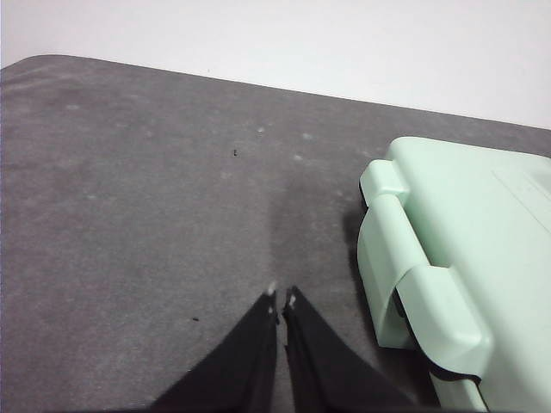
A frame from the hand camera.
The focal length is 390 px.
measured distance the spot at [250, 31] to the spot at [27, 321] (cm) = 55
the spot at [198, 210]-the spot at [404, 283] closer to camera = spot at [404, 283]
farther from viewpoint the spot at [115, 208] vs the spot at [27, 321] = spot at [115, 208]
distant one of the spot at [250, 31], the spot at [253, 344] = spot at [250, 31]
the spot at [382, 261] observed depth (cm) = 25
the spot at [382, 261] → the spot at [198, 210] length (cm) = 18
